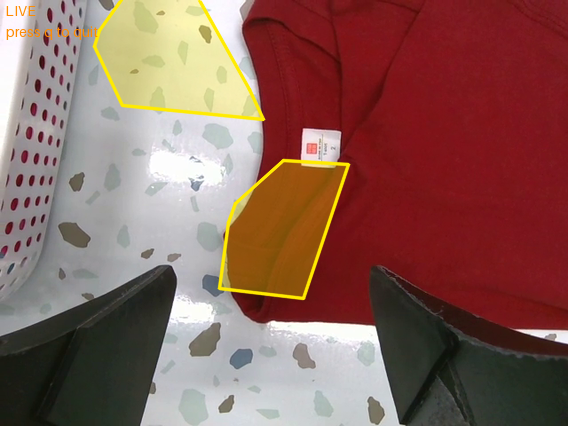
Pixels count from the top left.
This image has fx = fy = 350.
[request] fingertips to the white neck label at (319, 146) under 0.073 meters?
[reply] no
